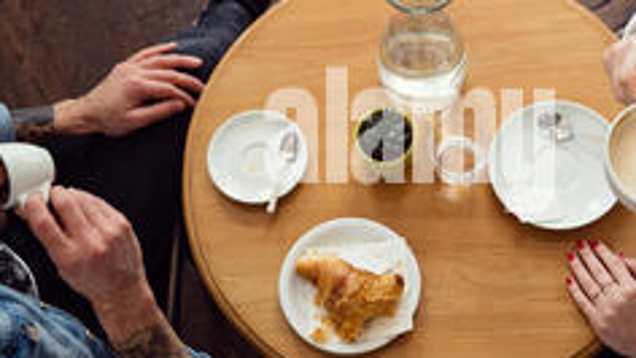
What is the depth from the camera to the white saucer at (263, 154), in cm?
166.0
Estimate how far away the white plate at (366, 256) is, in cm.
155.7
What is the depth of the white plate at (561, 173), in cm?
162.6
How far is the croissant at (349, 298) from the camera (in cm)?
151.4
